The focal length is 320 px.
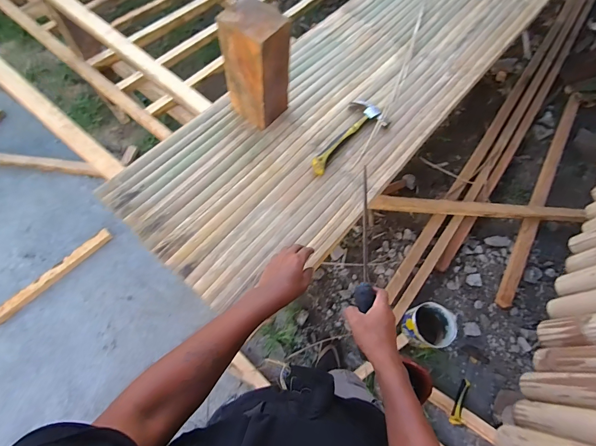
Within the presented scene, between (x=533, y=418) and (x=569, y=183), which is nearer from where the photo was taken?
(x=533, y=418)

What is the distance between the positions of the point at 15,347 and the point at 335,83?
62.42 inches

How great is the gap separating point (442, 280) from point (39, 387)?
1795mm

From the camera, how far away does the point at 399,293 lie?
1.497 m

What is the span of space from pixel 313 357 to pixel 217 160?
3.174ft

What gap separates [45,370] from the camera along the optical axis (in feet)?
4.225

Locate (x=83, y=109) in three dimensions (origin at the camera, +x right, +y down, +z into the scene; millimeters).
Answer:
(-1243, -657, 1866)

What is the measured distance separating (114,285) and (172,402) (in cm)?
125.2

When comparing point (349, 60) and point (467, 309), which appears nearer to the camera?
point (349, 60)

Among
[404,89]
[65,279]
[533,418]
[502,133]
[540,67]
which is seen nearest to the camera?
[533,418]

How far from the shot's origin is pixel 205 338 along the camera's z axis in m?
0.426

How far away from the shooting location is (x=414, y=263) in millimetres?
1557

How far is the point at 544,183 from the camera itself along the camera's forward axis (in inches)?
72.74

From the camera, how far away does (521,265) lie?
5.136ft

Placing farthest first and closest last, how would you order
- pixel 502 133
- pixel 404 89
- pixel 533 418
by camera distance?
1. pixel 502 133
2. pixel 404 89
3. pixel 533 418

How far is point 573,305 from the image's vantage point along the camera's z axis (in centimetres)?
67.7

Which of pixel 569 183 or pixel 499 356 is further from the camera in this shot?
pixel 569 183

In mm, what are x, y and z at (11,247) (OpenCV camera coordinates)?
(-1329, 112, 1494)

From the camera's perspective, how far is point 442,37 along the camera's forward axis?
102.7cm

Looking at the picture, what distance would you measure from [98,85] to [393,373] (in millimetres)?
1705

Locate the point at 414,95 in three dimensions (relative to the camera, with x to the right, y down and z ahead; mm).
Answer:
(328, -360, 908)

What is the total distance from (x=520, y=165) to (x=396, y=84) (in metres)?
1.499

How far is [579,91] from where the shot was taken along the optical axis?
212.0 centimetres
